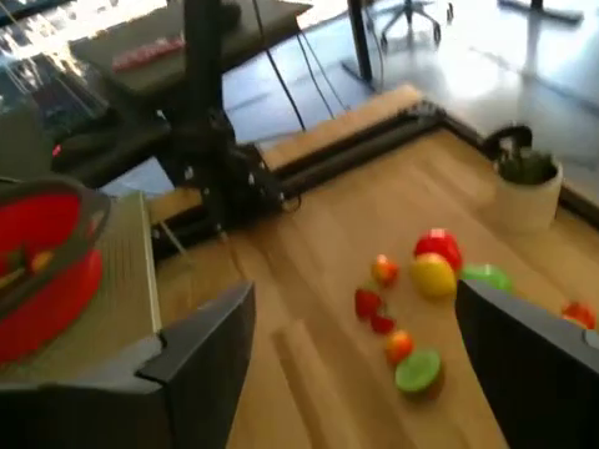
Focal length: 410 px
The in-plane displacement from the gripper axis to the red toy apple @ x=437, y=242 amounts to 5 in to the right and 6 in down.
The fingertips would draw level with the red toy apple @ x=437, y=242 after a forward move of 14 in.
